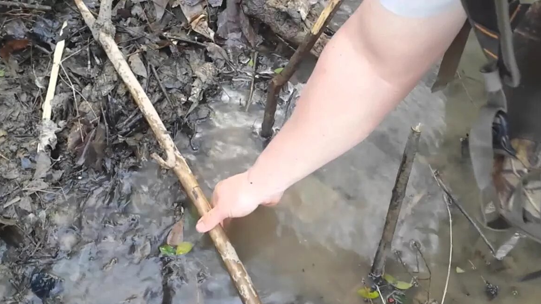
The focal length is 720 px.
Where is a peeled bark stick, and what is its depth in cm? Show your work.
Location: (395, 201)
Edges: (375, 275), (417, 125)
Size in the image = √((417 − 375)² + (275 − 125)²) = 156 px
Actual size ≈ 28.0 cm
Depth = focal length × actual size ÷ size in the image = 720 × 28.0 ÷ 156 = 129.2 cm
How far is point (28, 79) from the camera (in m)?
1.49
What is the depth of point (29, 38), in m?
1.49
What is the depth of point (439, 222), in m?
1.50
